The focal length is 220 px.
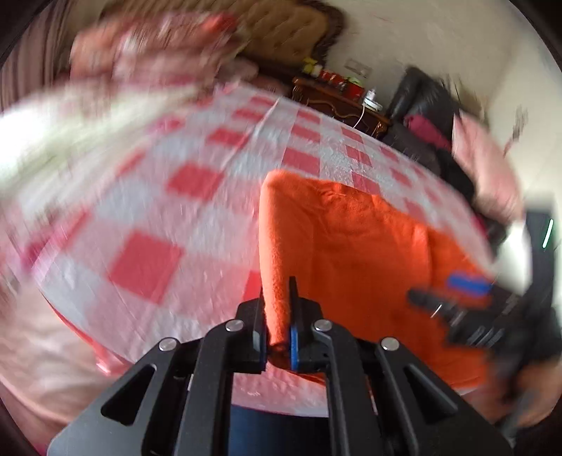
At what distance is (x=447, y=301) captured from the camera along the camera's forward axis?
12.2 centimetres

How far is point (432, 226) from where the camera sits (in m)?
0.338

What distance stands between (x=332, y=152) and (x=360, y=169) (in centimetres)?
6.0

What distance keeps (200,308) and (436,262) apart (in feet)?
0.941

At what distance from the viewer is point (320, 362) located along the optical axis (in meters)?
0.066

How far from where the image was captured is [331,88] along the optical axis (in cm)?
99.5

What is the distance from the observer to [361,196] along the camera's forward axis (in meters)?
0.260

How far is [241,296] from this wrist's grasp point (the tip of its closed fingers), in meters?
0.050

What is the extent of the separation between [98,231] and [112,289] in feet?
0.209

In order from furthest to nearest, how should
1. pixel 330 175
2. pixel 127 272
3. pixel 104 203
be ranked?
pixel 330 175
pixel 104 203
pixel 127 272

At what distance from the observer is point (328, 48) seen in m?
1.031

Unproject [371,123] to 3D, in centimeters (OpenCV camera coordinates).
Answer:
(49.4, -58.7, 100.4)

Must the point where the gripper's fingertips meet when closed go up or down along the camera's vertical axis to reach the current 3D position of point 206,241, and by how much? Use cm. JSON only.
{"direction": "up", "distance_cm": 2.5}

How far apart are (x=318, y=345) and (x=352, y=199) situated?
212mm

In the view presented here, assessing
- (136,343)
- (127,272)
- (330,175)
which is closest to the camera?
(136,343)

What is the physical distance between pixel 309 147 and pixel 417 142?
80.8cm

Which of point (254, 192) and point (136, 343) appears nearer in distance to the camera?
point (136, 343)

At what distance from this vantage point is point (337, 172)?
0.328 metres

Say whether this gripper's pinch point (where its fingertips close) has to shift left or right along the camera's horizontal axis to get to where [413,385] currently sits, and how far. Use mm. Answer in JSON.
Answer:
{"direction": "right", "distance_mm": 45}

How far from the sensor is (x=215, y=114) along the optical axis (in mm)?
341

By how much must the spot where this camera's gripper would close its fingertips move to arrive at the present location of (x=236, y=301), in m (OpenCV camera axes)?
(-0.034, 0.020, 0.032)

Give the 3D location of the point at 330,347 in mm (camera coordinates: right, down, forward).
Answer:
(18, 41, 67)

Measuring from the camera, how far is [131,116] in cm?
48.5

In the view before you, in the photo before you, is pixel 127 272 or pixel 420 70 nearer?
pixel 127 272

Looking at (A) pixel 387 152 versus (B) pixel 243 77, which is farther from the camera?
(B) pixel 243 77

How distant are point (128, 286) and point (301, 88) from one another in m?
1.123

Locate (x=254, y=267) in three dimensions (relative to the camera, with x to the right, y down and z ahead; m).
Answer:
(-0.023, 0.031, 0.186)
